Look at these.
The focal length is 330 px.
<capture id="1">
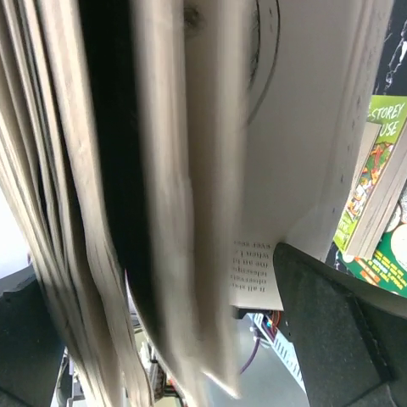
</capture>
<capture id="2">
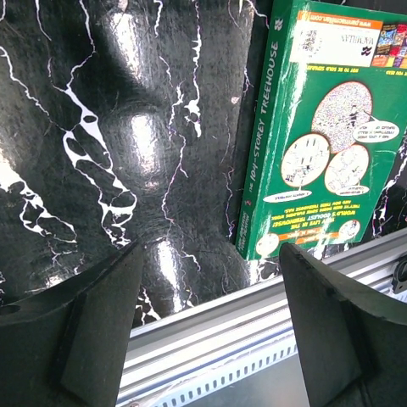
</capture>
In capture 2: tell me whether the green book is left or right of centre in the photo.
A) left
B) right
B

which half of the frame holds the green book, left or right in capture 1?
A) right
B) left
A

